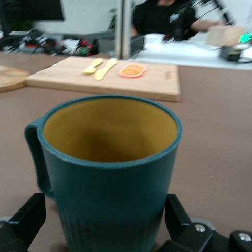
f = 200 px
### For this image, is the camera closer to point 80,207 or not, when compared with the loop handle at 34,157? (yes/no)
yes

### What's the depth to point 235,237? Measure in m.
Looks like 0.098 m.

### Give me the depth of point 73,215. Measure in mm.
Depth: 108 mm.

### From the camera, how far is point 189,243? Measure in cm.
Roughly 9.1 cm.

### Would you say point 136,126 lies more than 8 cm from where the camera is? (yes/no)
yes

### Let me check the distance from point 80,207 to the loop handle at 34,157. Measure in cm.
It comes to 7.0 cm.

